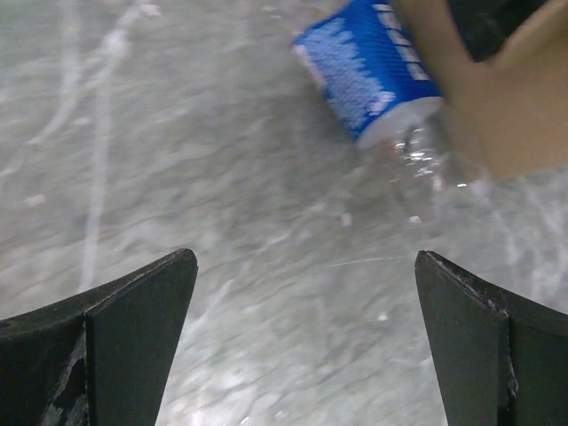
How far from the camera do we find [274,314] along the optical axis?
0.791ft

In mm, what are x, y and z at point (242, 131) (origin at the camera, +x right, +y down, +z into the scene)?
(-26, -53, 253)

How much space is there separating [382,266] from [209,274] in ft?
0.359

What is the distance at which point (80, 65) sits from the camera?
25.2 cm

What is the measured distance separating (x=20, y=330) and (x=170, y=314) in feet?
0.187

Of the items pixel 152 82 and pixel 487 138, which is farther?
pixel 152 82

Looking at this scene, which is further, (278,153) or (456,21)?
(278,153)

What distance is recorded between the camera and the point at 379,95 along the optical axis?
20.8cm

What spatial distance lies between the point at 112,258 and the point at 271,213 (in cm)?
9.8

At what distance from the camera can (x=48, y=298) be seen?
0.236m

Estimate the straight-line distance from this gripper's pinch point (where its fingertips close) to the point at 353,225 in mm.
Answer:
108

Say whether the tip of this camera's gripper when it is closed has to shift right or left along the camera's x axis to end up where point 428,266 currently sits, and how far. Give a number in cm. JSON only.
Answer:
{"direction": "right", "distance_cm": 4.1}

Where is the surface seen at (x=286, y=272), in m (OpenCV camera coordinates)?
(0.002, 0.037, 0.244)

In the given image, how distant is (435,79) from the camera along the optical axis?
0.770 ft

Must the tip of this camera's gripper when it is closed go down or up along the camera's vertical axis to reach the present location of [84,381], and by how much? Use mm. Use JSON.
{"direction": "down", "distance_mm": 18}

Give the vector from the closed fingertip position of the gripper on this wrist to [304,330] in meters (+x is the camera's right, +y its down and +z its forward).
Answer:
(0.005, 0.055, 0.092)

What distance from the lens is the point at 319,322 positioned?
0.793 ft

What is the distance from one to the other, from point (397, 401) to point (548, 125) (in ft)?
0.601

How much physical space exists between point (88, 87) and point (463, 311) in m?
0.252

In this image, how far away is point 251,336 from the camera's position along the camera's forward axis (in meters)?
0.239

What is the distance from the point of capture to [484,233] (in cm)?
25.4

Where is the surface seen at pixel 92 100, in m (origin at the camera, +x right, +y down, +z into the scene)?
(-0.118, -0.070, 0.250)

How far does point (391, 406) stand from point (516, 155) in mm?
169

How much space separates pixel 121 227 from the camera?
243 millimetres

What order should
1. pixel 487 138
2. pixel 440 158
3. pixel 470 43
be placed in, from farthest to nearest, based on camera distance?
pixel 440 158, pixel 487 138, pixel 470 43

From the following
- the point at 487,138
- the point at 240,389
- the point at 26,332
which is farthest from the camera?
the point at 240,389
